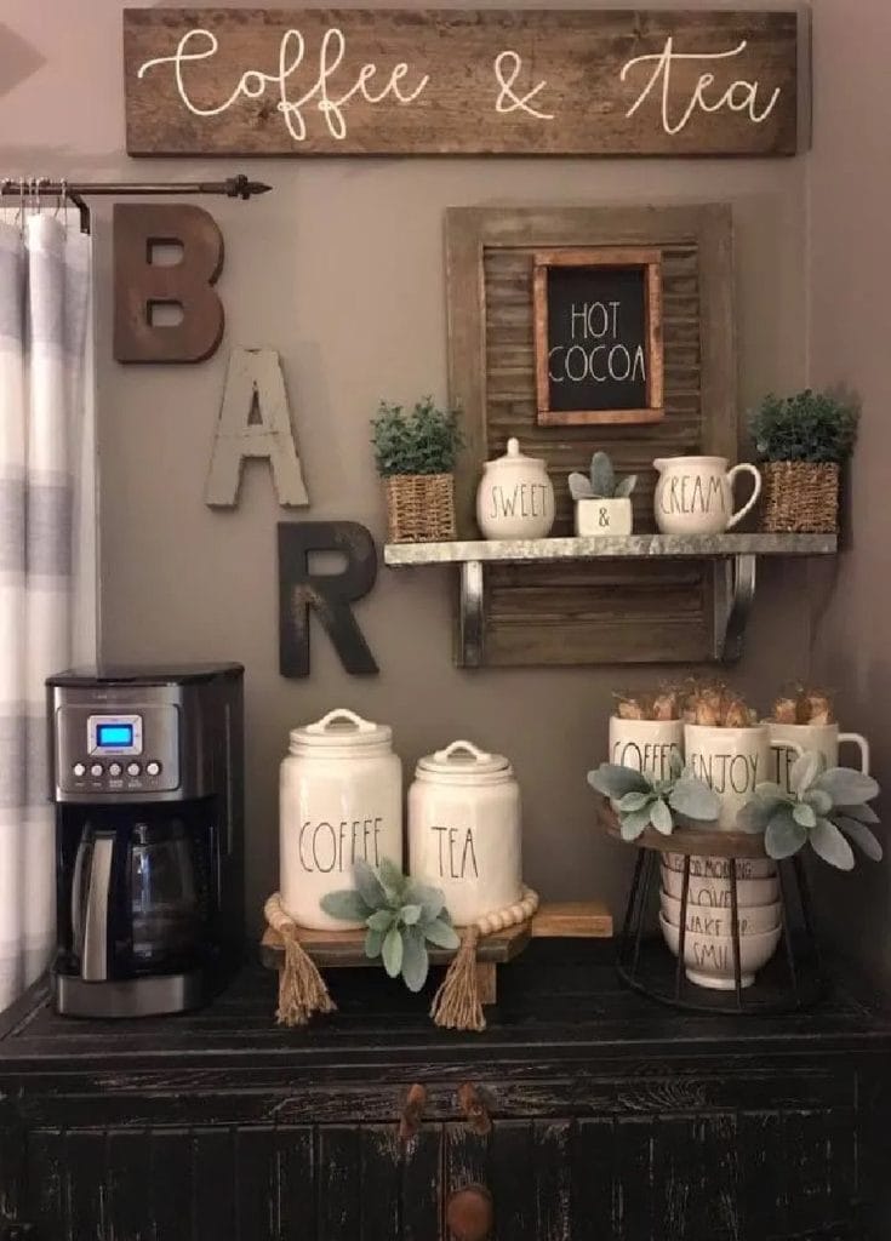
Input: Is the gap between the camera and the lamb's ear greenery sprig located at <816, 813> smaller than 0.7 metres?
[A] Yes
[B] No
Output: B
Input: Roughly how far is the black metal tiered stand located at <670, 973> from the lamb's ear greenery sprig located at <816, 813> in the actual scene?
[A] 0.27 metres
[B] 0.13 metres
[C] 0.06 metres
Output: A
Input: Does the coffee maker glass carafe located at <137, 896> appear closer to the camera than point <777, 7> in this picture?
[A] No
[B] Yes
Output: B
